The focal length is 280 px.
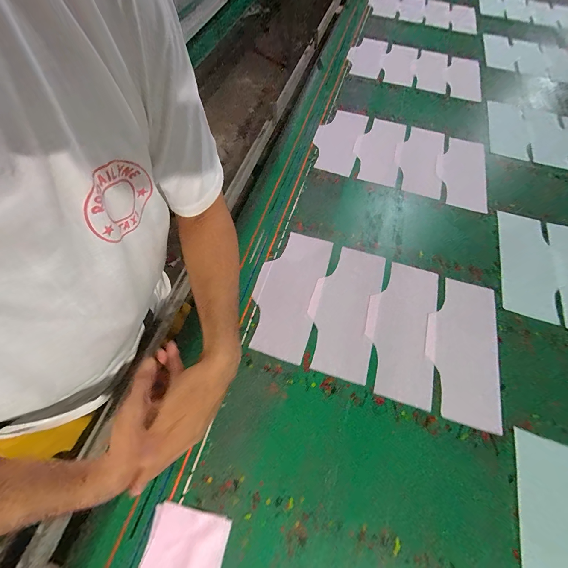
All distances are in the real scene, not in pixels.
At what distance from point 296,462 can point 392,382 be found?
0.713 ft

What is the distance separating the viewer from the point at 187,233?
1.380 ft

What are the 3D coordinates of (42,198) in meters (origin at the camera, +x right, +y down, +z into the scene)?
(-0.174, -0.062, 0.199)

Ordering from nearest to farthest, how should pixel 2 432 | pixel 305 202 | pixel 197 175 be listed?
pixel 197 175 < pixel 2 432 < pixel 305 202

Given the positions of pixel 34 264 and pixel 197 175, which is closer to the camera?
pixel 34 264

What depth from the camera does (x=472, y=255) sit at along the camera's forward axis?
63.6 centimetres

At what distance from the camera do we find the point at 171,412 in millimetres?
307

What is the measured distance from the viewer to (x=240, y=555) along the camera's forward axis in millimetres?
392

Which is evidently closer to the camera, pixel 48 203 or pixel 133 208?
pixel 48 203

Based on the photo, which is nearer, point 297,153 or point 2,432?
point 2,432

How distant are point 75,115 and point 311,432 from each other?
19.69 inches

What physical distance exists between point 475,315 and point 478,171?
517 mm

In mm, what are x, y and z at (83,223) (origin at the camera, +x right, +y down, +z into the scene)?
(-172, -52, 237)

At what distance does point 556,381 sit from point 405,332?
0.353 meters

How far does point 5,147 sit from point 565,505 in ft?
2.533

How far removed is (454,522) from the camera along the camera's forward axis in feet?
1.387

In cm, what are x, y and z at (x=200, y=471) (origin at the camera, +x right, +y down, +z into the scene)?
(-13.0, 29.2, 43.1)

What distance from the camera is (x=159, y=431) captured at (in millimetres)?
298

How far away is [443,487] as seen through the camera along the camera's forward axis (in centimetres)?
44.1

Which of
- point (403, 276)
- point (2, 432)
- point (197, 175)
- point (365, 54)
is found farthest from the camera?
point (365, 54)

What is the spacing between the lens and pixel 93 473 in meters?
0.299

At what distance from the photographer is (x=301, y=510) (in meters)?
0.413

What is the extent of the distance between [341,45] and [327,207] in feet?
2.511
